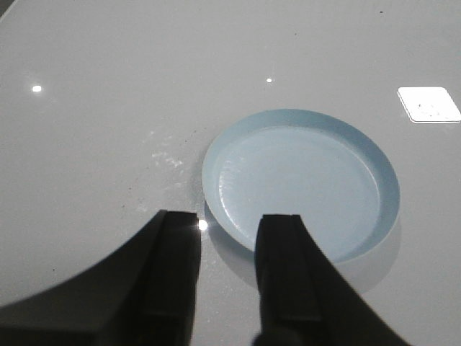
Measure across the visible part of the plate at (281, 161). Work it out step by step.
True size ~ 18.7 cm
Opposite edges: (202, 169), (399, 197)
Apparent size = sqrt((399 - 202)**2 + (197 - 169)**2) = 199 px
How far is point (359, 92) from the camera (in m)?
0.456
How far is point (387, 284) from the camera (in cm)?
28.8
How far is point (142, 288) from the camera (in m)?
0.078
